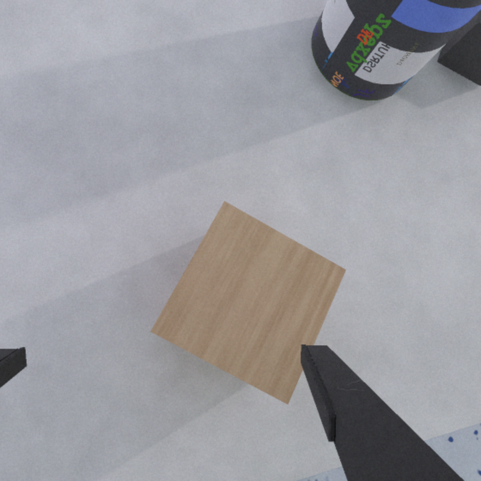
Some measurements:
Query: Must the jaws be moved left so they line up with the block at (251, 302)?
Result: no
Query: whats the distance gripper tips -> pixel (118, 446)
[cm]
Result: 7.6
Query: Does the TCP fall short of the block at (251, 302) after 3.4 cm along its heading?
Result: no
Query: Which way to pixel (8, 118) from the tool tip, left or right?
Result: left
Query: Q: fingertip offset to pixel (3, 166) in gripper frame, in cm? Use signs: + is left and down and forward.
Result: (+9.0, -6.5, +6.9)
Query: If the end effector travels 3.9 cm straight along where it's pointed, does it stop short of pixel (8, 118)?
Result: yes
